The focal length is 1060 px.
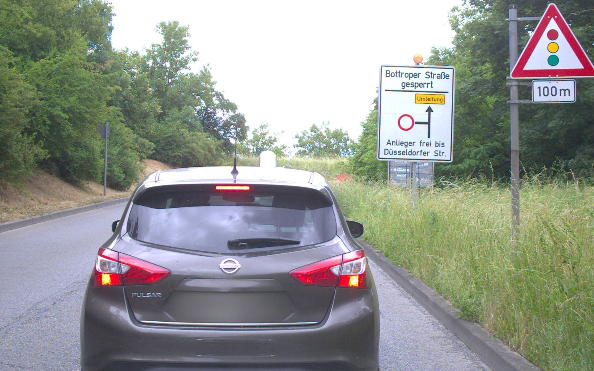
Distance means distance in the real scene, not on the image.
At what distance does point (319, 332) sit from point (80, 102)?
28759 mm

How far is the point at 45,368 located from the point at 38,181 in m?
28.7

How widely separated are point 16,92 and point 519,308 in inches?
867

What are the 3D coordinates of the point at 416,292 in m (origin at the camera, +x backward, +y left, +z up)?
(-13.03, -1.50, -1.35)

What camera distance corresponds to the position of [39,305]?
11378 millimetres

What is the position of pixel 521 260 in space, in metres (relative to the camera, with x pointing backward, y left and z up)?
(-8.99, -1.92, -0.66)

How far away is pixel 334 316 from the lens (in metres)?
5.88

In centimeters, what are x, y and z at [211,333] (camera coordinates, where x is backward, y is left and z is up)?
(-574, 45, -82)

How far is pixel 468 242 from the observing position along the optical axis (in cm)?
1220

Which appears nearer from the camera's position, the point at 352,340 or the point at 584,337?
the point at 352,340

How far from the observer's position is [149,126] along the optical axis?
2341 inches

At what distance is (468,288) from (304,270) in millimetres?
4447

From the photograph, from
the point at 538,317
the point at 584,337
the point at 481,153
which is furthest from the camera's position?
the point at 481,153

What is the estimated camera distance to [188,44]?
79030mm

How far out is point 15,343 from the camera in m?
9.04

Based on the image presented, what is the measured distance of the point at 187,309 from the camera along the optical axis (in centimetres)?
573

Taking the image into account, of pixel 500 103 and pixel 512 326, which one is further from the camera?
pixel 500 103

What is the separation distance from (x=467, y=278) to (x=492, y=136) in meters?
25.0

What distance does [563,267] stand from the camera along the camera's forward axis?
7.54 metres

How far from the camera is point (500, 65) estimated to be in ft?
120

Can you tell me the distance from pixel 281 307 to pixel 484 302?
4446 mm

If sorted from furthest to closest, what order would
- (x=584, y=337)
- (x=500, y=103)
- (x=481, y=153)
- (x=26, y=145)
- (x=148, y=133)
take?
(x=148, y=133) → (x=500, y=103) → (x=481, y=153) → (x=26, y=145) → (x=584, y=337)

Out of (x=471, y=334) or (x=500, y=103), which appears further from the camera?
(x=500, y=103)
